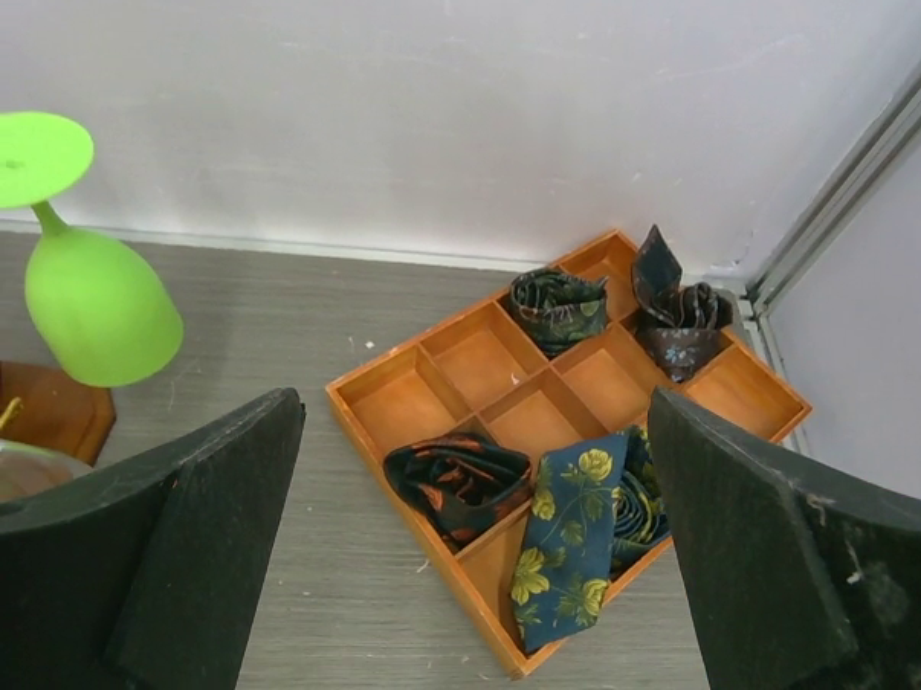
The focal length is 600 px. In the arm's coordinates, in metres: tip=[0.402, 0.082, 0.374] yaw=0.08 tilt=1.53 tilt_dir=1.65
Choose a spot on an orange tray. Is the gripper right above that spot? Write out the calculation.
Orange tray: pixel (474, 373)
Spot straight below the gripper: (419, 653)
Error right in the image ≈ 0.037 m
Error up in the image ≈ 0.235 m
Image right, in the arm's axes = (cos(yaw), sin(yaw)) = (cos(0.08), sin(0.08)) = (0.997, 0.080)
Image up, in the arm's axes = (-sin(yaw), cos(yaw)) = (-0.080, 0.997)
Move = error right × image right + error up × image up = 0.037 × (0.997, 0.080) + 0.235 × (-0.080, 0.997) = (0.018, 0.237) m
Target = tip + move = (0.402, 0.082) + (0.018, 0.237) = (0.420, 0.319) m
Distance to move = √(0.018² + 0.237²) = 0.238 m
Lined up (within 0.02 m)? 0.238 ≥ 0.02, so no
